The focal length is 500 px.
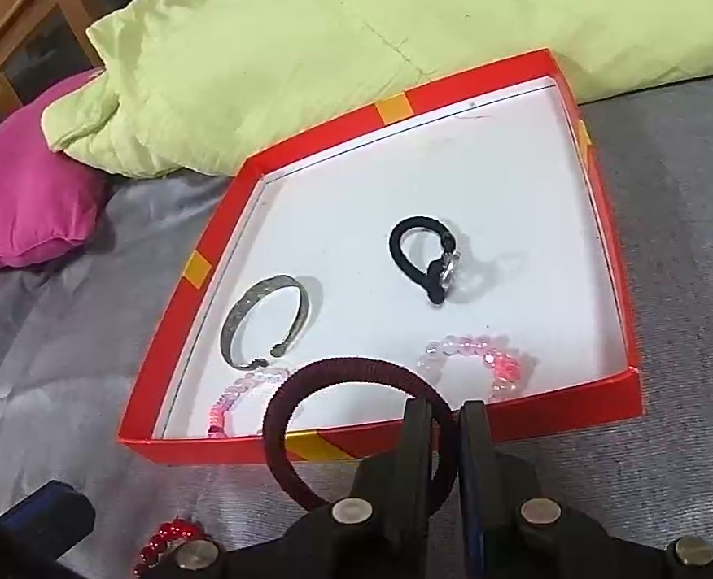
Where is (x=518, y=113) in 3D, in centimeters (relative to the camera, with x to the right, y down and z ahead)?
(10.6, -11.9, 30.8)

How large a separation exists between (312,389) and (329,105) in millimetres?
290

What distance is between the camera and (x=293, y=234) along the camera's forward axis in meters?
0.34

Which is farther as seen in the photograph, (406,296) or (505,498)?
(406,296)

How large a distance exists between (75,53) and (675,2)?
1026mm

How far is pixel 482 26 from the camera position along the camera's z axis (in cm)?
31.5

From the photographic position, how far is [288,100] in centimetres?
38.6

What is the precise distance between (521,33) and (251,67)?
0.707 ft

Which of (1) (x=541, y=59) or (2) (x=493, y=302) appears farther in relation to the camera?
(1) (x=541, y=59)

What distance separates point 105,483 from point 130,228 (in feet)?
1.25

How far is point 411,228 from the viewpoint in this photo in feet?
0.87

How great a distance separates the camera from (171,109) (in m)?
0.41

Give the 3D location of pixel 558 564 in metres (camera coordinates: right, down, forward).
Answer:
(0.027, 0.040, 0.059)

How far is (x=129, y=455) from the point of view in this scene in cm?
27.8

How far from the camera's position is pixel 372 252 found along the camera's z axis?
11.14 inches

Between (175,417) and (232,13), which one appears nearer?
(175,417)

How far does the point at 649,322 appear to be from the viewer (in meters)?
0.17
